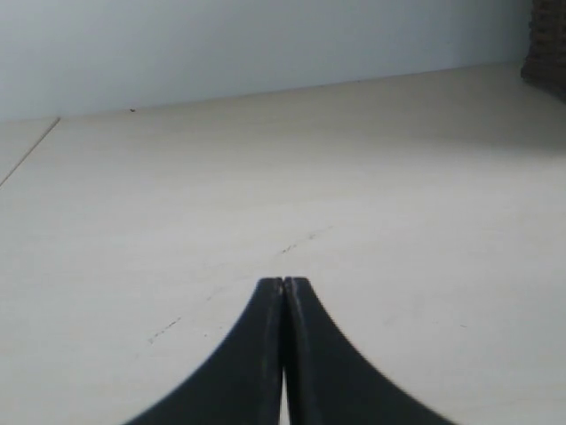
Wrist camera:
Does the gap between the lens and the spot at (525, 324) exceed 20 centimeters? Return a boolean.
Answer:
true
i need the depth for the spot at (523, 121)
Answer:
50.6 centimeters
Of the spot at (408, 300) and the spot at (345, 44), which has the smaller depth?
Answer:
the spot at (408, 300)
